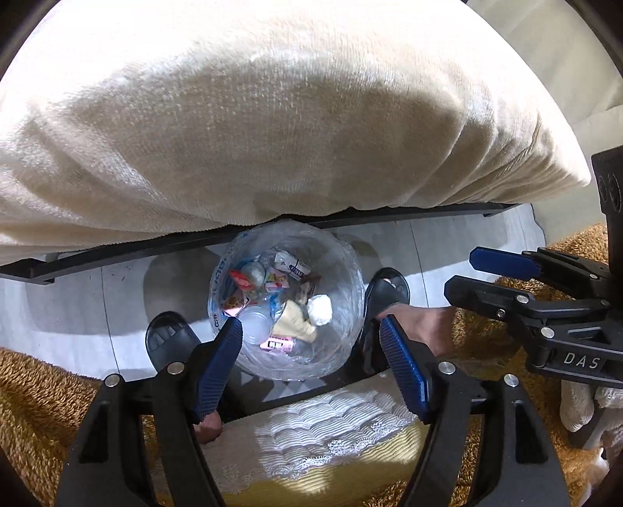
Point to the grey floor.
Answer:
[69, 311]

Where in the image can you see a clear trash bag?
(343, 273)

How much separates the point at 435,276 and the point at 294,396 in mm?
488

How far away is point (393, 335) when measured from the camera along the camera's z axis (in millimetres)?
102

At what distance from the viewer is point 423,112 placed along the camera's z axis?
94 millimetres

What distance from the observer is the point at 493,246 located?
0.735 m

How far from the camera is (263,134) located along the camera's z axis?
0.092 m

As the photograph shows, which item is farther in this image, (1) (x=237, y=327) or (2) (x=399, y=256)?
(2) (x=399, y=256)

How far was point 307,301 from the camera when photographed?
0.481m

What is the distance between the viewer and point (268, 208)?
0.558ft

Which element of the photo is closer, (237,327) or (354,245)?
(237,327)

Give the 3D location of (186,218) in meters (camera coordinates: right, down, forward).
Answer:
(-0.085, -0.028, 0.145)

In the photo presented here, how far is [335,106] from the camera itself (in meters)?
0.086

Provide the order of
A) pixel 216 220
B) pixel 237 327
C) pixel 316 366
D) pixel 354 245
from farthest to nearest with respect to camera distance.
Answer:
1. pixel 354 245
2. pixel 316 366
3. pixel 216 220
4. pixel 237 327

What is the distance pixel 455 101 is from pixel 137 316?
0.587 metres

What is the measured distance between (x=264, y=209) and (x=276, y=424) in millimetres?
307

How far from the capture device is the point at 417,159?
13.5cm

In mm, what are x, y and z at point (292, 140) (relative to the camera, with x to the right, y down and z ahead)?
(-9, -55, 100)

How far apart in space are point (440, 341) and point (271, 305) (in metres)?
0.317

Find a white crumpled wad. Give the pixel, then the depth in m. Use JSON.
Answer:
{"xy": [321, 310], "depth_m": 0.452}
